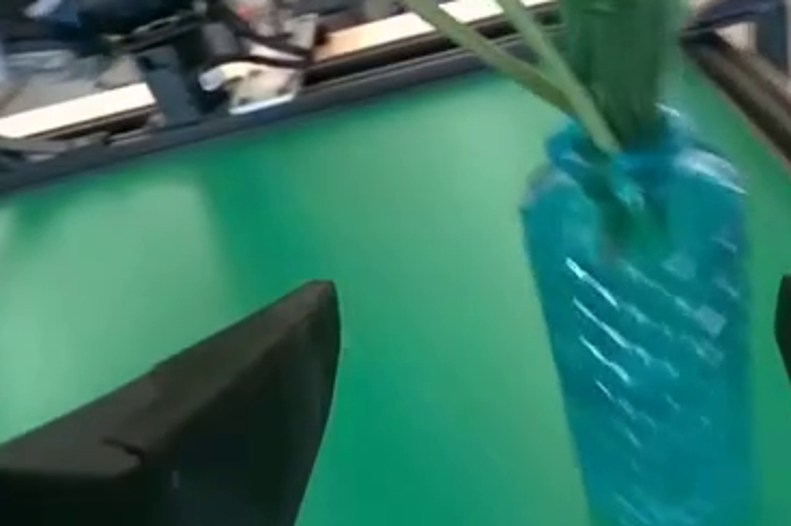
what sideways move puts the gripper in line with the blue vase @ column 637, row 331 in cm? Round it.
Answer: Best guess: 3 centimetres right.
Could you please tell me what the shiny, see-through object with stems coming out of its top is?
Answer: A blue vase
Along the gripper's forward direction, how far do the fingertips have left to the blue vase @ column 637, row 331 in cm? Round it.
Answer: 6 centimetres along the approach axis.
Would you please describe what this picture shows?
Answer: A translucent blue vase holding green stems is seen against a green surface, with dark gripper fingers at the edges and blurry clutter in the background.
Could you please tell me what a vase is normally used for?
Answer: It is normally used for holding and displaying flowers or plant stems.
